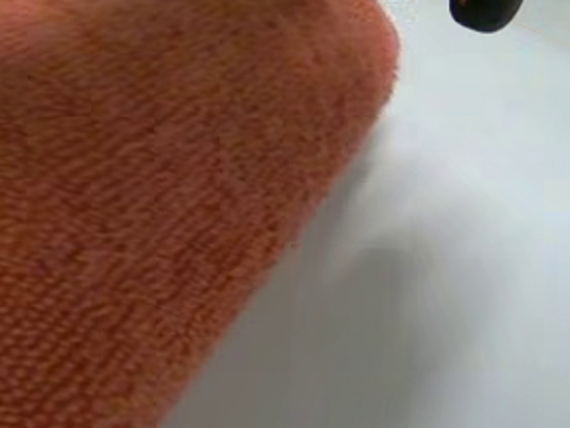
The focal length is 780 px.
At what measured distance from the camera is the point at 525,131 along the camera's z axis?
1.093 feet

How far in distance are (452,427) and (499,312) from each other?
0.157 feet

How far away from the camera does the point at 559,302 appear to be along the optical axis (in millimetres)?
234

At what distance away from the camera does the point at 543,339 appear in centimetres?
21.8

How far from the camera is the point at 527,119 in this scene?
34.5 centimetres

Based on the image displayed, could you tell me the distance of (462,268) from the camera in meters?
0.233

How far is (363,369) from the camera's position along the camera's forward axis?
18.9cm

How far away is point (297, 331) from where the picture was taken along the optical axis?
19.2 cm

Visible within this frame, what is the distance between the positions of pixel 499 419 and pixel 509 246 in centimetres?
7.4

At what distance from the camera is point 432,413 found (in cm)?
18.5

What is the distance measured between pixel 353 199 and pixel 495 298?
0.163 ft

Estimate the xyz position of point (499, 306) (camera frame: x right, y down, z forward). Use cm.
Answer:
(5.7, 2.5, 22.5)

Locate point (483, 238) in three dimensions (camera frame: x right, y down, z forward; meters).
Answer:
(0.059, 0.007, 0.250)

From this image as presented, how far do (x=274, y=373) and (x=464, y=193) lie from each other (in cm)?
11.7

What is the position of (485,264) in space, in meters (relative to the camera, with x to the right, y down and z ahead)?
(0.057, 0.015, 0.239)

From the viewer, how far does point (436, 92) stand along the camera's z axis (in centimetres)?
34.0

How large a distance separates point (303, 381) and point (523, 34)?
1.104 ft
